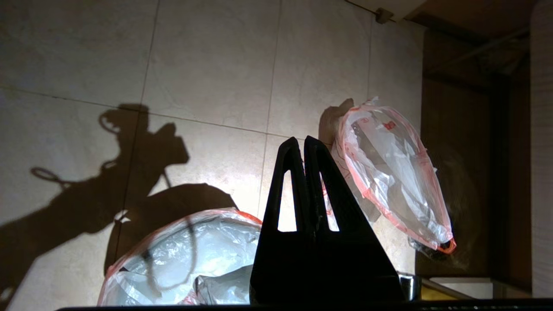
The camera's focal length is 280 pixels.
To move the full trash bag at x=393, y=172 away from the middle of the image, do I slide it left or right?
right
Would a gripper entering from the right border of the photo reach the new bag at x=173, y=259 sooner than one entering from the left border?
no
If the new bag at x=173, y=259 were slid sideways to the nearer side edge of the photo, which edge would it reach, left or right?
left
If you counted objects on each side of the photo's vertical midline, which side's count, right or left, would include the full trash bag at x=393, y=172?
right
